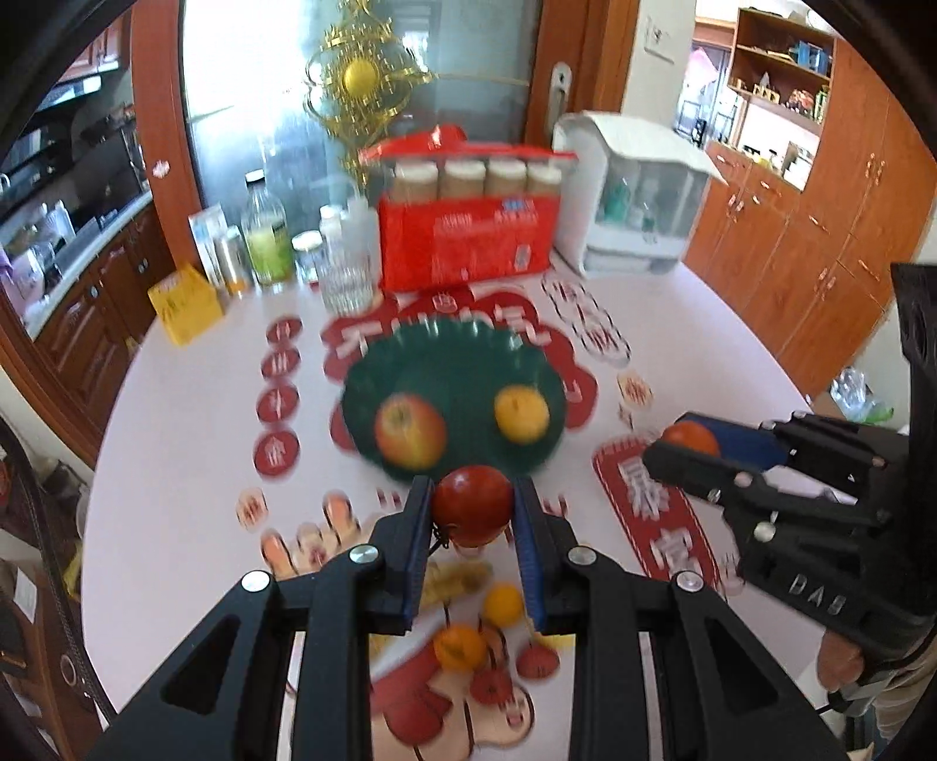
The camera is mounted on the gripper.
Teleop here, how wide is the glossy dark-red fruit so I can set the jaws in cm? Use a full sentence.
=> The real-world width of the glossy dark-red fruit is close to 2.7 cm.
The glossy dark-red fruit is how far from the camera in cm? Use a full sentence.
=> From the lens, the glossy dark-red fruit is about 10.7 cm away.
